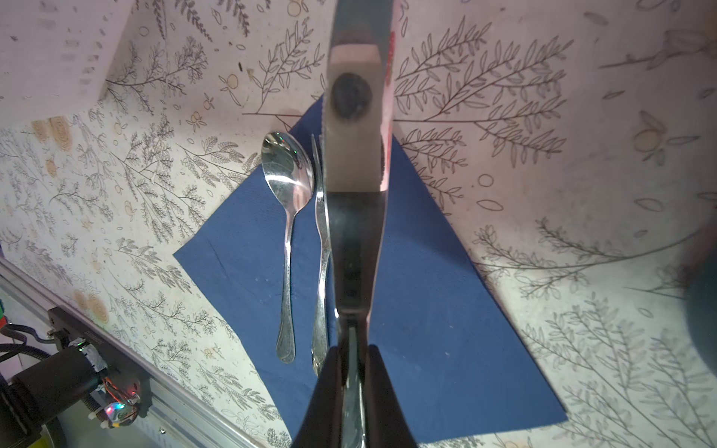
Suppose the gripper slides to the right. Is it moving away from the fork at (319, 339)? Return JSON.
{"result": true}

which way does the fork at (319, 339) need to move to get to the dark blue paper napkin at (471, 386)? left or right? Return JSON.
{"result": "right"}

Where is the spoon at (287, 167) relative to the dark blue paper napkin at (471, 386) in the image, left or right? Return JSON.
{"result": "left"}

